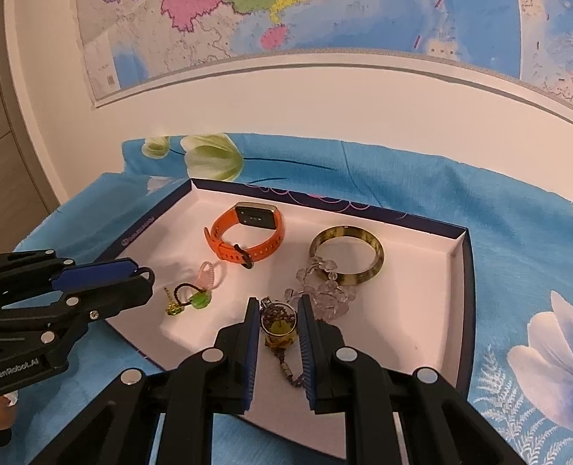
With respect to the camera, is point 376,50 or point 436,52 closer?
point 436,52

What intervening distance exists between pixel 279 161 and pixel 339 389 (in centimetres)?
29.7

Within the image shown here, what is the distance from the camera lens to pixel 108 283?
117 millimetres

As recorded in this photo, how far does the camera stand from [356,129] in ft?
0.935

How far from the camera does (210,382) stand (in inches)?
2.69

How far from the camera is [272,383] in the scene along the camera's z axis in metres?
0.143

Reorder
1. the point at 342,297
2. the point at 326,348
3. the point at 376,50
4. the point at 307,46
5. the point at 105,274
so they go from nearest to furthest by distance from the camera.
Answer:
the point at 326,348, the point at 105,274, the point at 342,297, the point at 376,50, the point at 307,46

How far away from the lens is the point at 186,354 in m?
0.161

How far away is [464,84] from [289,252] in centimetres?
24.7

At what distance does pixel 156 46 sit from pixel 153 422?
1.538 feet

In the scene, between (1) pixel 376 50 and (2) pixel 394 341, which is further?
(1) pixel 376 50

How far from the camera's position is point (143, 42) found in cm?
31.1

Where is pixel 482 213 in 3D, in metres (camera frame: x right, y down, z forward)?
(0.215, -0.023, 0.233)

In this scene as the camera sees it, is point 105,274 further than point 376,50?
No

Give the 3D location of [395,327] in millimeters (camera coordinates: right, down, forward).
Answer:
(75, 64, 162)

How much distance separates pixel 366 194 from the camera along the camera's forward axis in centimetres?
29.2

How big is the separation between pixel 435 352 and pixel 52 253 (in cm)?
26.8

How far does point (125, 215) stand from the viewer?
1.000 feet

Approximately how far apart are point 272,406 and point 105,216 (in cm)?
33.2

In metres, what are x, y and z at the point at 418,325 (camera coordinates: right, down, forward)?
(0.092, 0.064, 0.160)

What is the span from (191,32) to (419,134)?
32.7 centimetres

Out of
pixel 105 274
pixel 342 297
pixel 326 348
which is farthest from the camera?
pixel 342 297

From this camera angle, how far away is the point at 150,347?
164 mm
